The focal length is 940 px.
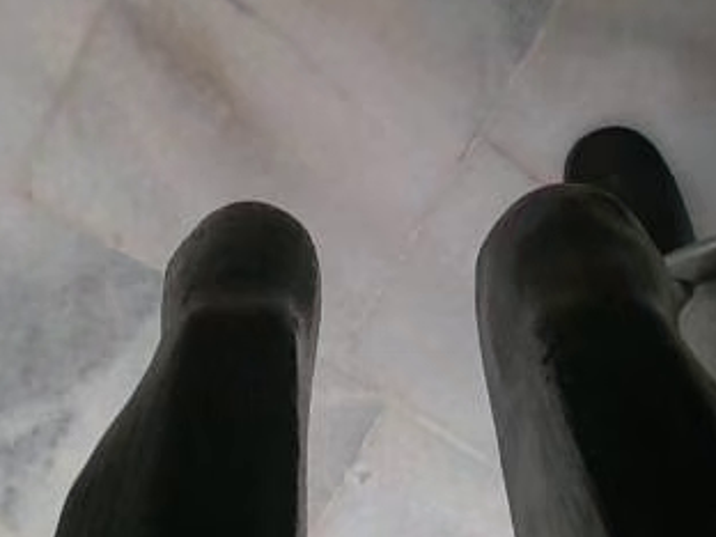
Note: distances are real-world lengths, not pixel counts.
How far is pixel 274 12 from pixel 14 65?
18.8 cm

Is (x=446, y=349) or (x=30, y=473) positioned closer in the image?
(x=446, y=349)

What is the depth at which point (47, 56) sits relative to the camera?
0.628 metres

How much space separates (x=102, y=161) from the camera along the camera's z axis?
63.7 centimetres

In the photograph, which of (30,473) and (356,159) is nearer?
(356,159)

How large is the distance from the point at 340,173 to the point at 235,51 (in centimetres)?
10.6

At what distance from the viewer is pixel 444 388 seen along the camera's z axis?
0.631m

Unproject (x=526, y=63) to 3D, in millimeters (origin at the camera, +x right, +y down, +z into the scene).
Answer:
(105, -128, 581)

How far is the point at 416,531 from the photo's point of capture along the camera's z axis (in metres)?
0.655

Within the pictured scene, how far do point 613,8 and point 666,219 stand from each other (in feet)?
0.436

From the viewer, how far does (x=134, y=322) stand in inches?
25.84

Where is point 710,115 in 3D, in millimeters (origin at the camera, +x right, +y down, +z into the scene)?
(214, -94, 571)

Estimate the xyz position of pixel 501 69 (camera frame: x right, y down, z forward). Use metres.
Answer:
(0.090, -0.125, 0.584)

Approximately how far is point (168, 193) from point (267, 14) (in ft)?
0.452

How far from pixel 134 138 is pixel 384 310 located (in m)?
0.205

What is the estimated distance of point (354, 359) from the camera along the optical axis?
2.087ft

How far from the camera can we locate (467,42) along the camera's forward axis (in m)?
0.584

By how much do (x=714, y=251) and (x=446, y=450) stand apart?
0.308 m

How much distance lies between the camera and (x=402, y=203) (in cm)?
61.0

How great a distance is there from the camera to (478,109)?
0.590 m
